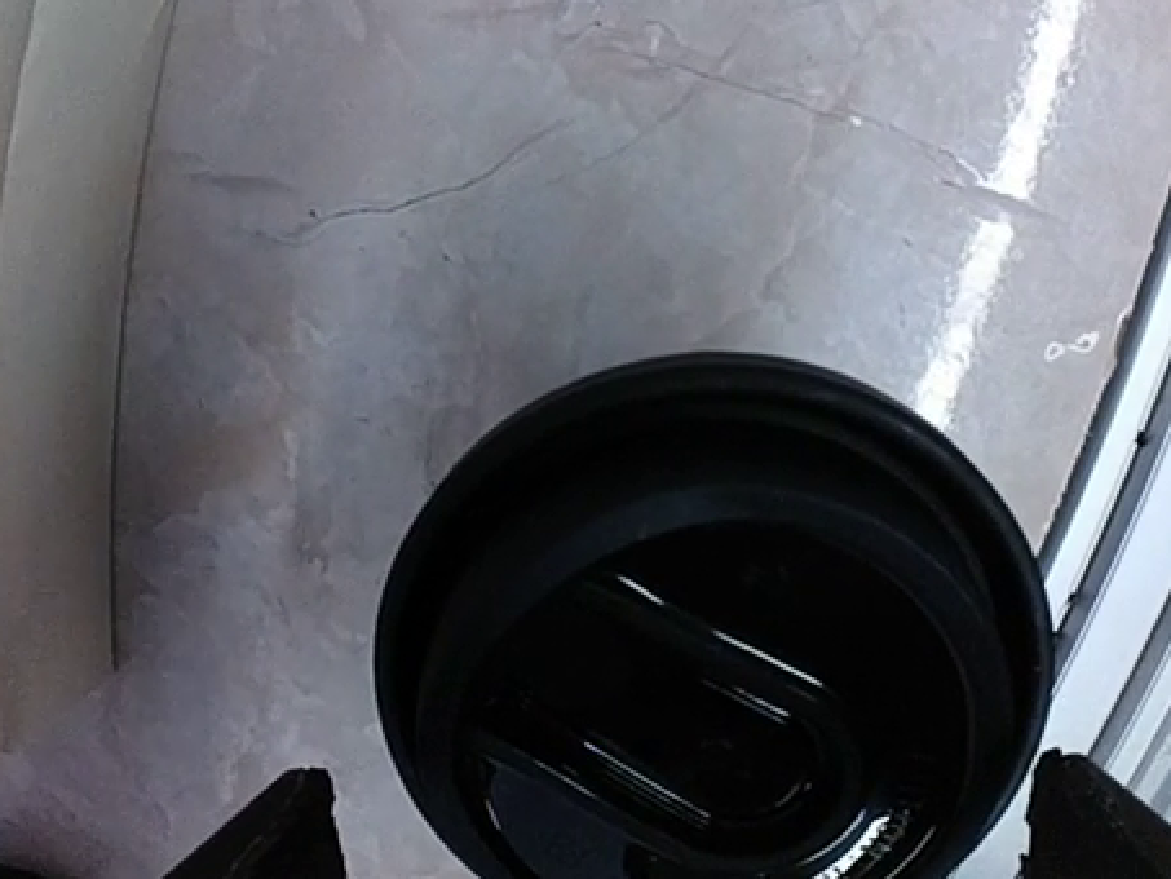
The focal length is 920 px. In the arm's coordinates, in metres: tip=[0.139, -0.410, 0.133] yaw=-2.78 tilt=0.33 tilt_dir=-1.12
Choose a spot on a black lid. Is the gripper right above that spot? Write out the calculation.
Black lid: pixel (714, 652)
Spot straight below the gripper: (685, 776)
Error right in the image: about 0.004 m
Error up in the image: about 0.018 m
Image right, in the arm's axes = (cos(yaw), sin(yaw)) = (cos(-2.78), sin(-2.78)) = (-0.935, -0.354)
Image up, in the arm's axes = (-sin(yaw), cos(yaw)) = (0.354, -0.935)
Move = error right * image right + error up * image up = 0.004 * (-0.935, -0.354) + 0.018 * (0.354, -0.935) = (0.003, -0.018) m
Goal = tip + move = (0.139, -0.410) + (0.003, -0.018) = (0.142, -0.428) m
Length of the move = sqrt(0.003^2 + (-0.018)^2) = 0.018 m
Lined up (within 0.02 m)? 0.018 < 0.02, so yes
